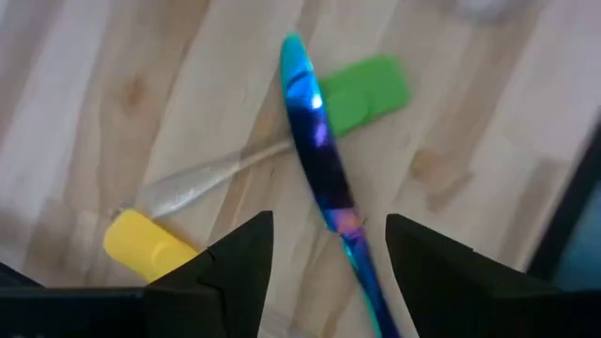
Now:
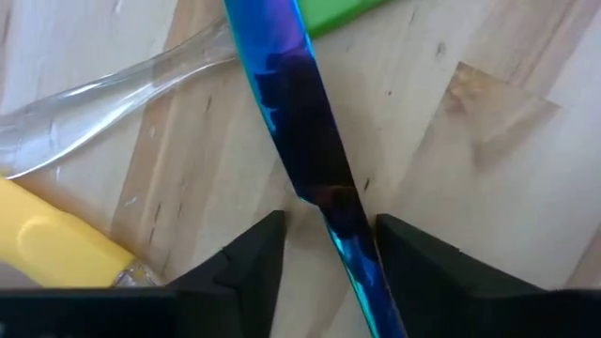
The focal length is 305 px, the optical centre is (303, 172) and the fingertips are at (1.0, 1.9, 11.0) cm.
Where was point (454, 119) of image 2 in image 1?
[415, 182]
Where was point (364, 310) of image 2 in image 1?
[366, 303]
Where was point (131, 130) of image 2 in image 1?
[224, 188]
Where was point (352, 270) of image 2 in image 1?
[358, 273]
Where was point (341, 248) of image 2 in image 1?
[352, 258]
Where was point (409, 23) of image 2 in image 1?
[389, 128]
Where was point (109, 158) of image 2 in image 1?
[209, 205]
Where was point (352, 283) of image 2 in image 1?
[358, 284]
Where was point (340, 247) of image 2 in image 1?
[351, 258]
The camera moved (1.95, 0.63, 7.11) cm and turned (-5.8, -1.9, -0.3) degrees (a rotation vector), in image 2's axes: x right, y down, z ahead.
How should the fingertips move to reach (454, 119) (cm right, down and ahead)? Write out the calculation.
Same point in image 1: (415, 182)
Lens distortion: small
Corrected for the turn = (415, 182) rotated by (5.8, 1.9, 0.3) degrees = (427, 152)
Parallax in y = 152 − 119 = 33 px
Pixels from centre = 152 − 172 = -20 px
Depth = (focal length × move down − pixels from centre × move ahead) ÷ parallax = (305 × 0.63 − (-20) × 7.11) ÷ 33 = (192.15 − (-142.2)) ÷ 33 = 334.35 ÷ 33 = 10.1 cm
Right of the camera = (x − centre x) × depth ÷ focal length = (454 − 303) × 10.1 ÷ 305 = 5.0 cm
Down from the camera = (y − centre y) × depth ÷ focal length = (119 − 172) × 10.1 ÷ 305 = -1.8 cm
Offset = (right, down, depth) − fingertips = (5.0, -1.8, 10.1) − (1.0, 1.9, 11.0) = (4.0, -3.7, -0.9) cm
Between the fingers? no
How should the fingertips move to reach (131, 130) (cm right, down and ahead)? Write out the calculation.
Same point in image 1: (224, 188)
Lens distortion: small
Corrected for the turn = (224, 188) rotated by (5.8, 1.9, 0.3) degrees = (235, 157)
Parallax in x = 235 − 131 = 104 px
Pixels from centre = 235 − 303 = -68 px
Depth = (focal length × move right − pixels from centre × move ahead) ÷ parallax = (305 × 1.95 − (-68) × 7.11) ÷ 104 = (594.75 − (-483.48)) ÷ 104 = 1078.23 ÷ 104 = 10.4 cm
Right of the camera = (x − centre x) × depth ÷ focal length = (131 − 303) × 10.4 ÷ 305 = -5.9 cm
Down from the camera = (y − centre y) × depth ÷ focal length = (130 − 172) × 10.4 ÷ 305 = -1.4 cm
Offset = (right, down, depth) − fingertips = (-5.9, -1.4, 10.4) − (1.0, 1.9, 11.0) = (-6.9, -3.3, -0.6) cm
Between the fingers? no
